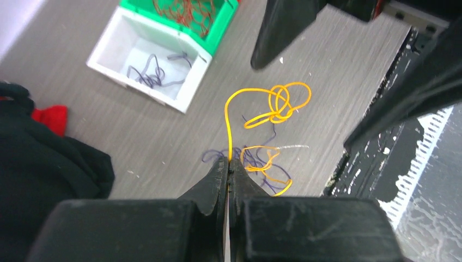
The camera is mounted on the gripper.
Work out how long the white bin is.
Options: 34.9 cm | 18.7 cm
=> 18.7 cm
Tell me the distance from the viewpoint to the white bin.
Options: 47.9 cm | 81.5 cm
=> 47.9 cm
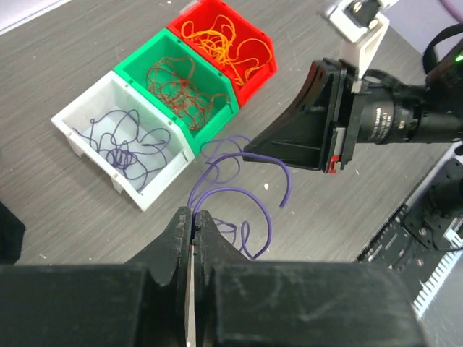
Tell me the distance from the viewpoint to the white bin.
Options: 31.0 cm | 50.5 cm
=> 50.5 cm
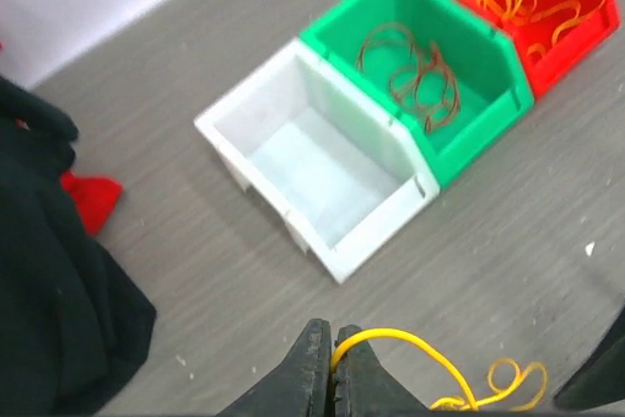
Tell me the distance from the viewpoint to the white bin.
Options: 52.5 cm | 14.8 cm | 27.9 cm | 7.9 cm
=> 52.5 cm
